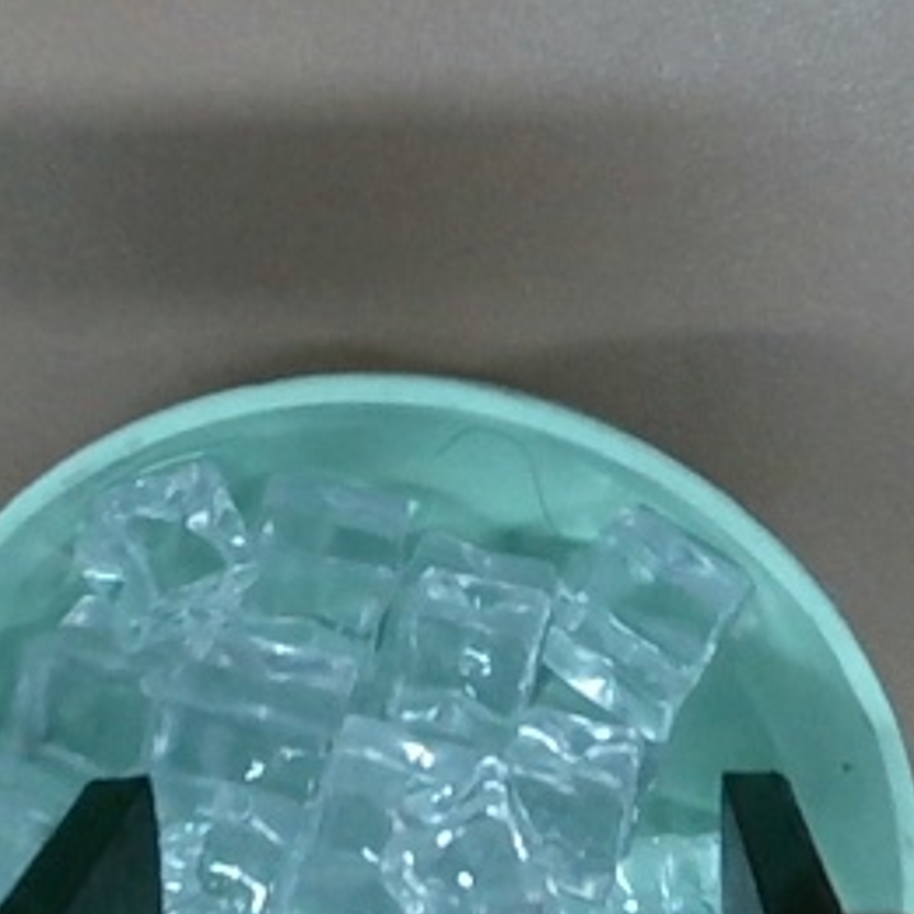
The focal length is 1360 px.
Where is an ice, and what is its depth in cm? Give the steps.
Pixel: (632, 646)
Edges: (569, 578), (708, 660)
Apparent span = sqrt((708 - 569)**2 + (660 - 578)**2) = 161 px
Real span ~ 2.3 cm
Distance from the camera = focal length * real span / apparent span = 1360 * 2.3 / 161 = 19.4 cm
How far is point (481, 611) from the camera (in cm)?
19.6
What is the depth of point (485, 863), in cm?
20.0
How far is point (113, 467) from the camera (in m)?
0.165
